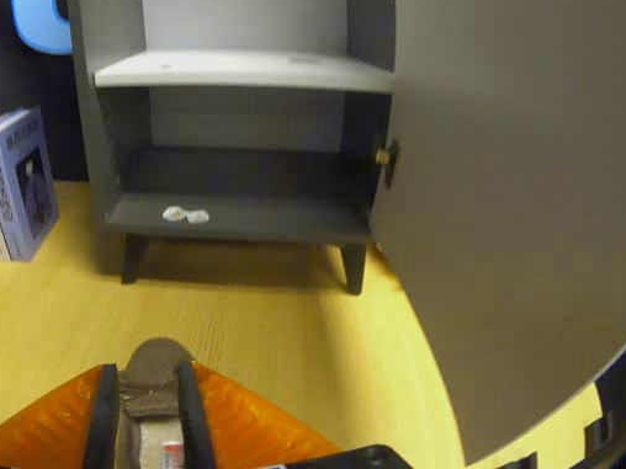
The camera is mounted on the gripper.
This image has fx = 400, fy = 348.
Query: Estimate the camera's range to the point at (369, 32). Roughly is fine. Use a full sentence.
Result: The estimated depth of the point at (369, 32) from the camera is 20 inches.
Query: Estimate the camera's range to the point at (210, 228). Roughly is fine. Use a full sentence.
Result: The estimated depth of the point at (210, 228) from the camera is 18 inches.
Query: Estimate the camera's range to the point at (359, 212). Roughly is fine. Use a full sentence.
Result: The estimated depth of the point at (359, 212) from the camera is 21 inches.
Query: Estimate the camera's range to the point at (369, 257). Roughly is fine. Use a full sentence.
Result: The estimated depth of the point at (369, 257) from the camera is 26 inches.
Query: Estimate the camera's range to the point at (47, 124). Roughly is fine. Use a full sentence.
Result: The estimated depth of the point at (47, 124) from the camera is 29 inches.
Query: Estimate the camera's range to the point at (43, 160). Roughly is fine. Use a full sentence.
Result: The estimated depth of the point at (43, 160) from the camera is 22 inches.
